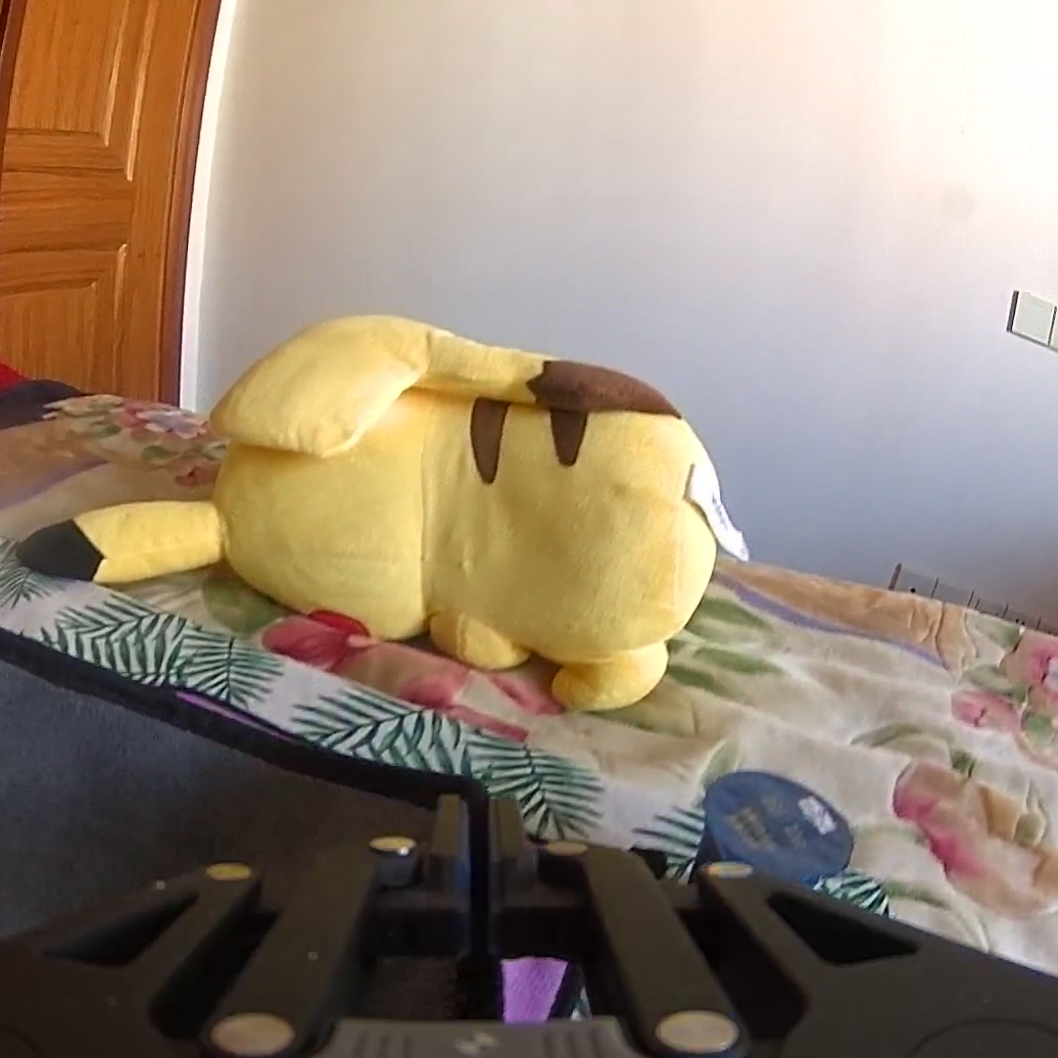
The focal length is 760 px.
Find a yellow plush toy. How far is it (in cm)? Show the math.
Position in the image: (410, 479)
Edges: (364, 623), (440, 330)
Apparent size = sqrt((440 - 364)**2 + (623 - 330)**2) = 303 px
Physical size ~ 21.2 cm
Distance from the camera = focal length * physical size / apparent size = 760 * 21.2 / 303 = 53.2 cm
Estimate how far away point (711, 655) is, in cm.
57.1
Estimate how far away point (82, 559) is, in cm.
49.5
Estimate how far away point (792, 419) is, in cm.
129.2
